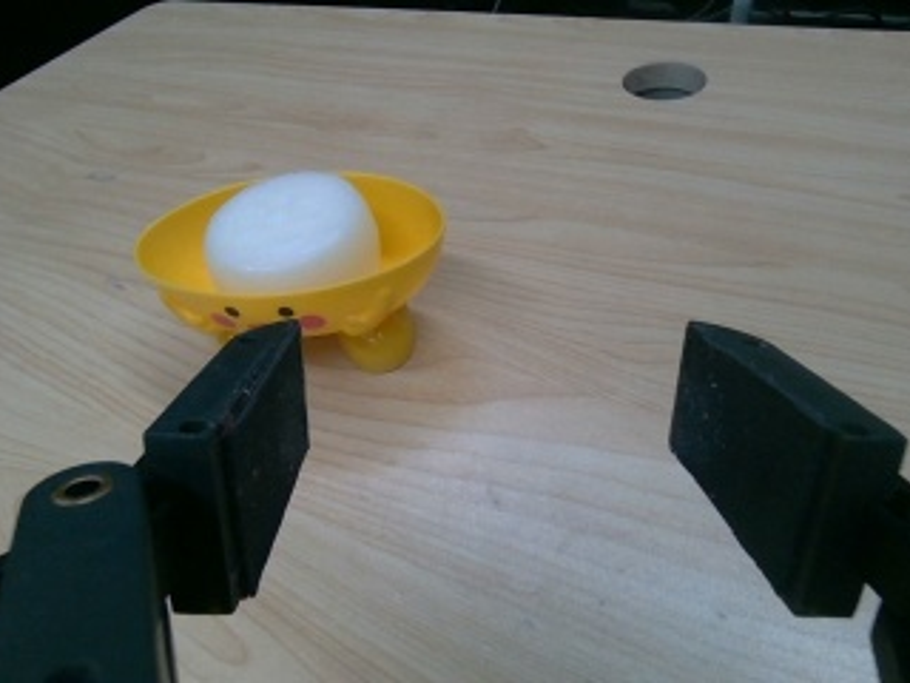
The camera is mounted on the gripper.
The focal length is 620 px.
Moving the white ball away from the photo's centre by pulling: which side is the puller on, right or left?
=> left
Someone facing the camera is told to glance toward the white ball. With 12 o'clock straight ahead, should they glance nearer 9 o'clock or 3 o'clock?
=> 3 o'clock
